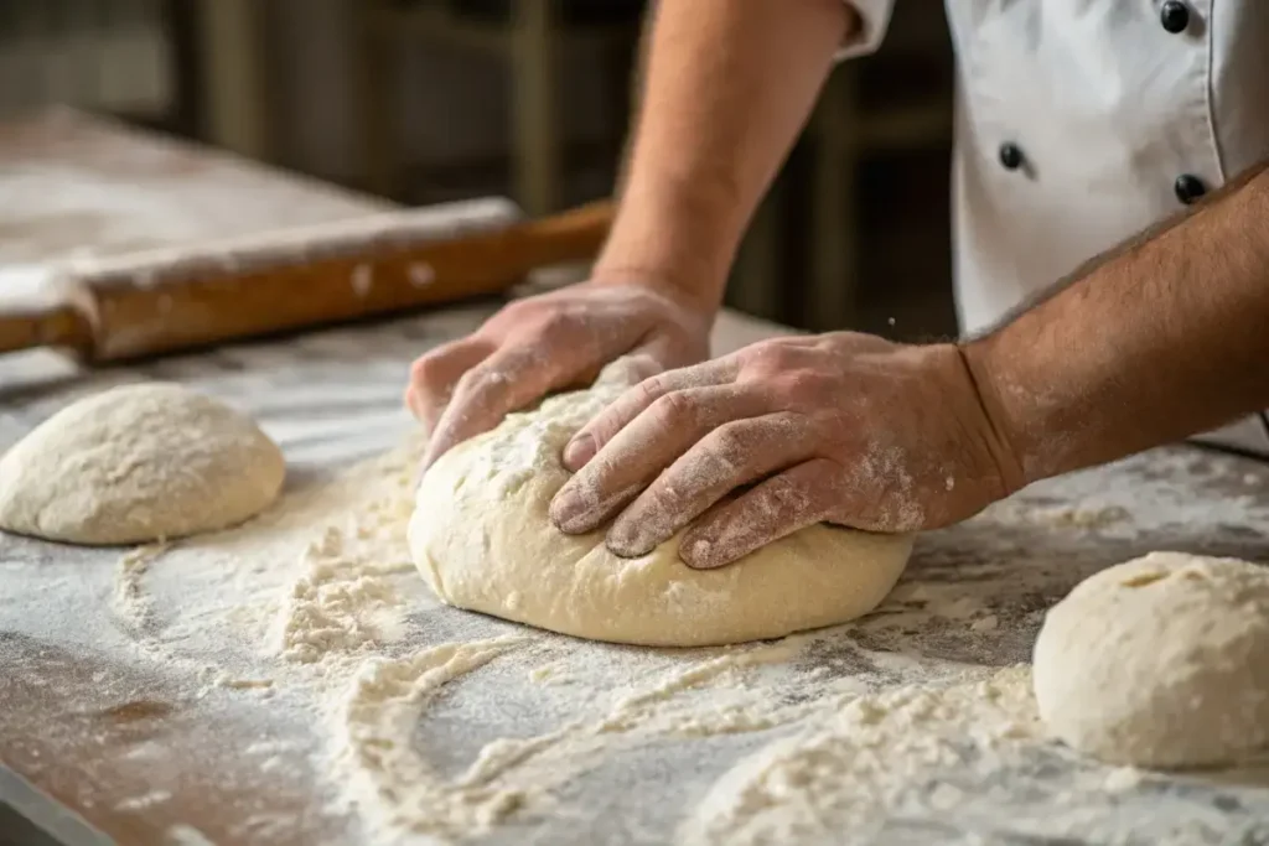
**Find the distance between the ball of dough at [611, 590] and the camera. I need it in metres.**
0.921

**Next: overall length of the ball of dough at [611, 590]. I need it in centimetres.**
19.0

